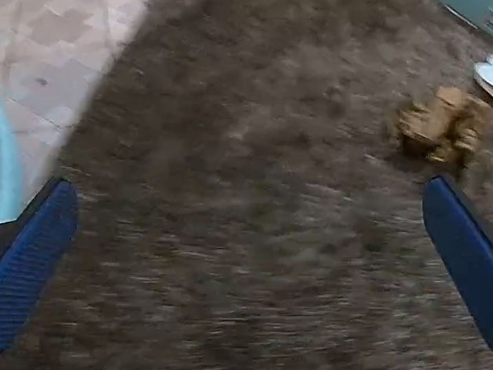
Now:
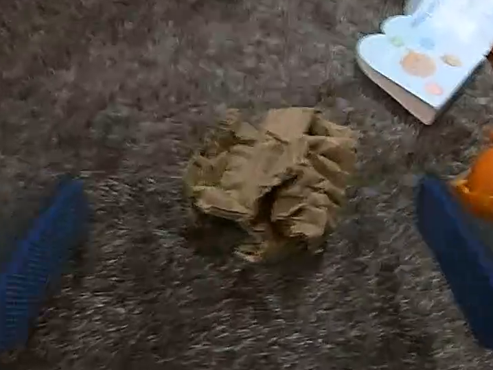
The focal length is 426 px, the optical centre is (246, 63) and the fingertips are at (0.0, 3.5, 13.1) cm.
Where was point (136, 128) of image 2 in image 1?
[349, 97]
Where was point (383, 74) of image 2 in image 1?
[492, 85]
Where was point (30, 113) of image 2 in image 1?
[269, 80]
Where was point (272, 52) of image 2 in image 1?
[423, 66]
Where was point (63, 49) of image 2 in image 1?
[281, 44]
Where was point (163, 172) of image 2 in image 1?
[371, 124]
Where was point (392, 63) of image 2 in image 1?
out of view
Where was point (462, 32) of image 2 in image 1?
out of view
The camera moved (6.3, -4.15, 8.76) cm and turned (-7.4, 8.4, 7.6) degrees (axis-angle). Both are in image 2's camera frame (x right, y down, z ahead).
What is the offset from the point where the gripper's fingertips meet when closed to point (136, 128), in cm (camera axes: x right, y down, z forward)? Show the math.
In image 1: (349, 97)
Lens distortion: small
Corrected for the turn = (349, 97) rotated by (7.4, -8.4, -7.6) degrees = (285, 32)
Parallax in x = 285 - 136 = 149 px
Pixels from centre = 285 - 246 = 39 px
Depth = (focal length * move right - pixels from centre * move ahead) / parallax = (426 * 6.3 - 39 * 8.76) / 149 = (2683.8 - 341.64) / 149 = 2342.16 / 149 = 15.7 cm
Right of the camera: about -4.2 cm
Down from the camera: about 2.5 cm
Offset = (right, down, depth) - fingertips = (-4.2, 2.5, 15.7) - (0.0, 3.5, 13.1) = (-4.2, -1.0, 2.6) cm
If I closed now, would that point be between the fingertips? no
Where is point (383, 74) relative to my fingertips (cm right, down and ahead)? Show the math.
In image 1: (492, 85)
Lens distortion: significant, but it mostly cancels in the depth
Corrected for the turn = (492, 85) rotated by (7.4, -8.4, -7.6) degrees = (413, 4)
Parallax in y = 4 - 74 = -70 px
Pixels from centre = 4 - 63 = -59 px
Depth = (focal length * move down - pixels from centre * move ahead) / parallax = (426 * (-4.15) - (-59) * 8.76) / (-70) = (-1767.9 - (-516.84)) / (-70) = -1251.06 / (-70) = 17.9 cm
Right of the camera: about 6.0 cm
Down from the camera: about 0.5 cm
Offset = (right, down, depth) - fingertips = (6.0, 0.5, 17.9) - (0.0, 3.5, 13.1) = (6.0, -3.0, 4.8) cm
If I closed now, would that point be between the fingertips? no
